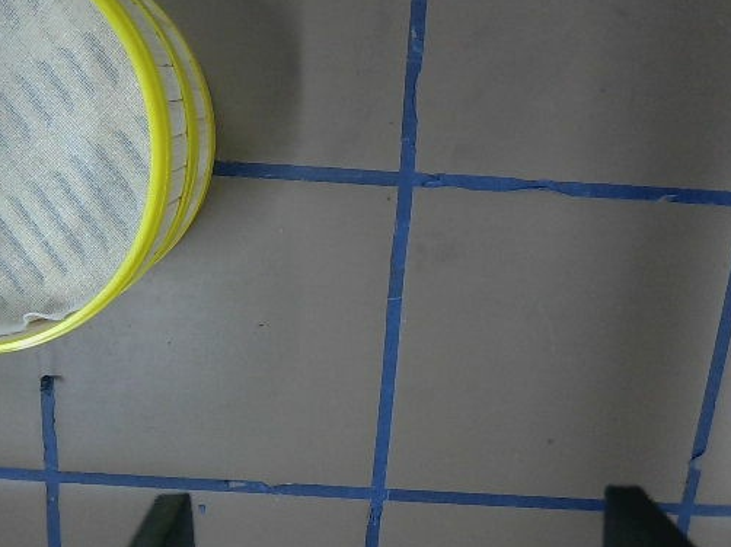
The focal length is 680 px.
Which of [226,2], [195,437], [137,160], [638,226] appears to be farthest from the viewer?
[195,437]

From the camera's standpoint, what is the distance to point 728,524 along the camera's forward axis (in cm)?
52.6

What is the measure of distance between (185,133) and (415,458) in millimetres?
290

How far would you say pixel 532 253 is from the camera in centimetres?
46.8

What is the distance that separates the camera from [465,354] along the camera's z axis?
484mm

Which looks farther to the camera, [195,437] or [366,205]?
[195,437]

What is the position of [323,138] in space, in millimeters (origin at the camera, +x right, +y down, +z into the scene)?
(-27, -89, 443)

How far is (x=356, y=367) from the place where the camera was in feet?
1.590

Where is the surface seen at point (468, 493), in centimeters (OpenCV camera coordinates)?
(7.7, 16.5, 51.3)

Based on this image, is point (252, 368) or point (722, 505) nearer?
point (252, 368)

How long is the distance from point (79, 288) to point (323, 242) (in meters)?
0.162

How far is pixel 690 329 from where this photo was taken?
0.485m

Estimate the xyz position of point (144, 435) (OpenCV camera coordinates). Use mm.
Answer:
(-161, 119, 493)

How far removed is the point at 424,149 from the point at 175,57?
16.9 centimetres

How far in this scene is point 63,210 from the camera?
36.0 cm

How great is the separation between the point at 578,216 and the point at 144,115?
11.27 inches

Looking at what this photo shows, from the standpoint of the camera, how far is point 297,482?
1.662 ft

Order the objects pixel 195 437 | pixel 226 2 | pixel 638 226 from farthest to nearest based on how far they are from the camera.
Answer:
1. pixel 195 437
2. pixel 638 226
3. pixel 226 2

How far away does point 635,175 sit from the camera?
456 mm

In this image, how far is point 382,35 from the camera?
0.428m

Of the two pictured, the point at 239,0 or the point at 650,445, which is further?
the point at 650,445

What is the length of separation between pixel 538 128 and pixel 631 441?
24.1cm

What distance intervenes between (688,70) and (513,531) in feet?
1.150
